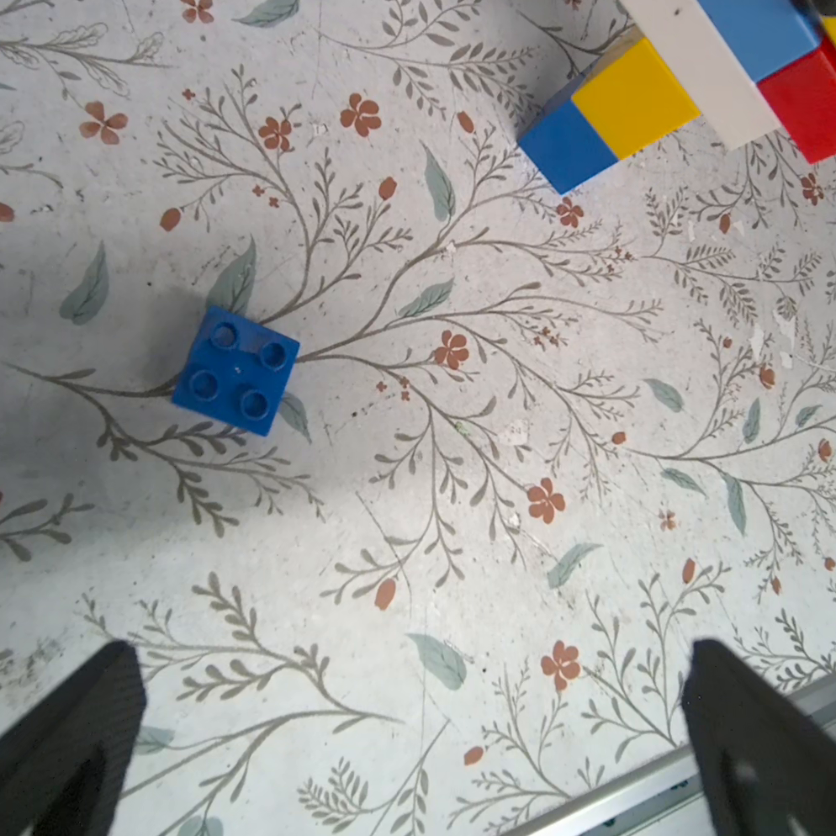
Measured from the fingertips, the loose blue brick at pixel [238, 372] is 109 millimetres away.
